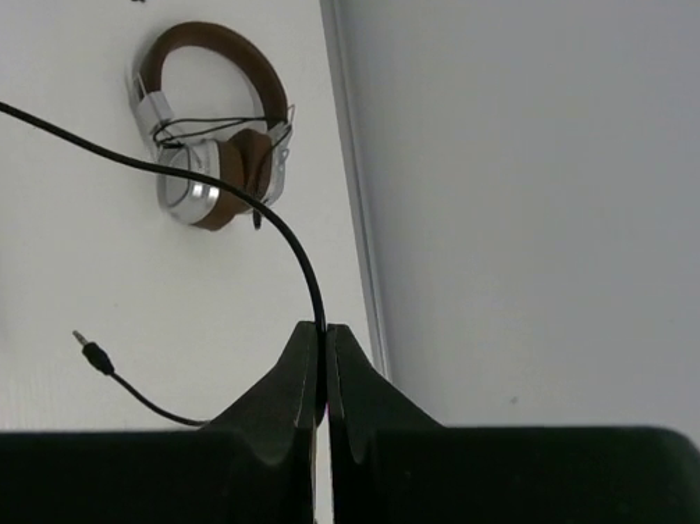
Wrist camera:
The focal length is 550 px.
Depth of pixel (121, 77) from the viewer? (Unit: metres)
0.471 meters
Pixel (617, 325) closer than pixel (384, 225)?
yes
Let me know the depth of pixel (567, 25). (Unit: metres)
0.536 meters
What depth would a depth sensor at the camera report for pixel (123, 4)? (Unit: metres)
0.481 meters
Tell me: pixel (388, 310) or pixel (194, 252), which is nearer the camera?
pixel (194, 252)
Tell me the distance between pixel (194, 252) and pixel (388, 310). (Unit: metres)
0.285 meters
